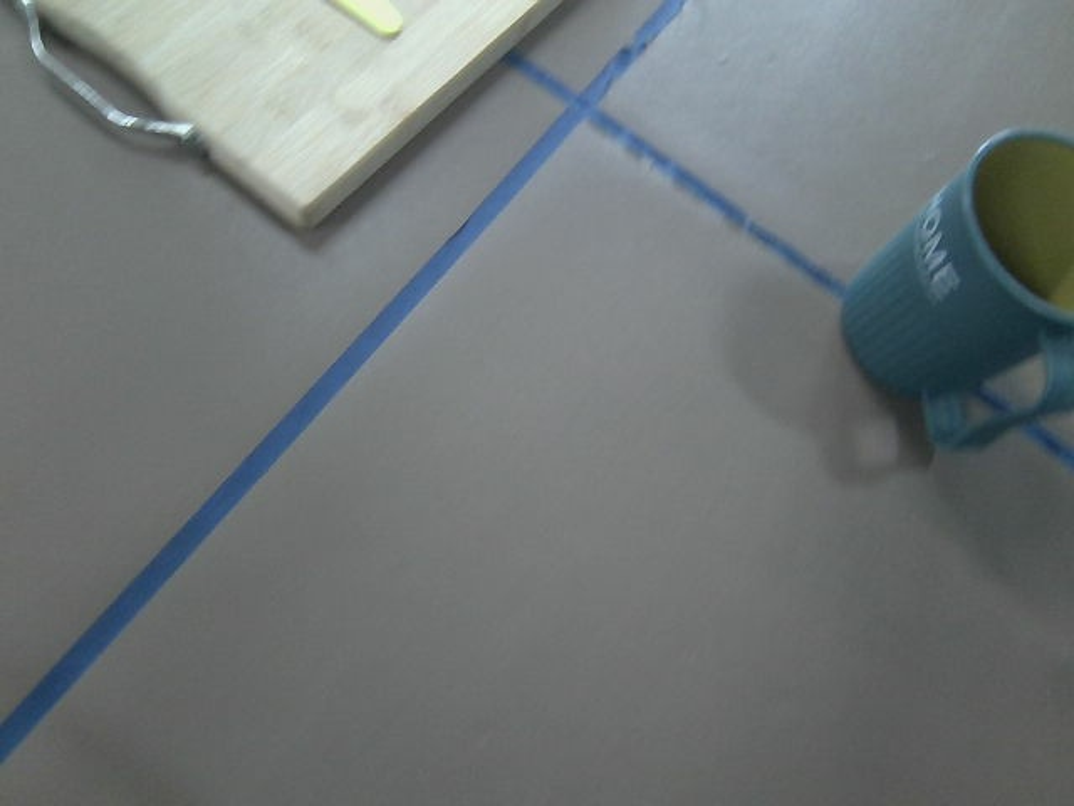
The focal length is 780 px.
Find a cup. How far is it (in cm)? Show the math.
Position in the image: (967, 294)
Endpoints: (958, 177), (958, 447)
Size in pixels = 447 − 177 = 270 px
Real size ≈ 11.9 cm
Distance from the camera = focal length × real size ÷ size in pixels = 780 × 11.9 ÷ 270 = 34.4 cm
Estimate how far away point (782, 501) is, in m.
0.341
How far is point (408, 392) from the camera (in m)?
0.333
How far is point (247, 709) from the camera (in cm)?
26.9
